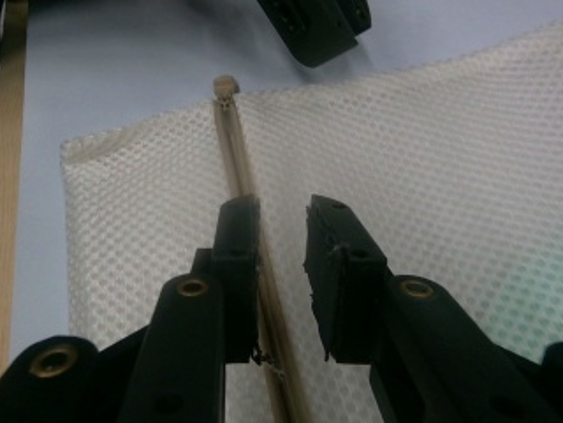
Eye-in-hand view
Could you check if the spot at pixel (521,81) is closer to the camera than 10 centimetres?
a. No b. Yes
a
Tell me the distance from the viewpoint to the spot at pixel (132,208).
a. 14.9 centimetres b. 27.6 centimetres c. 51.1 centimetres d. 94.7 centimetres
a
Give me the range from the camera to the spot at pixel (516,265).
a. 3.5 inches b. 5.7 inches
b
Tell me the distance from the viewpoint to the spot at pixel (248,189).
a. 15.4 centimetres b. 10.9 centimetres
a
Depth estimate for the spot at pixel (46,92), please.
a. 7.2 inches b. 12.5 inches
a
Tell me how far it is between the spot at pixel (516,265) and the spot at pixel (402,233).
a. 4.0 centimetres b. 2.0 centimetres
a
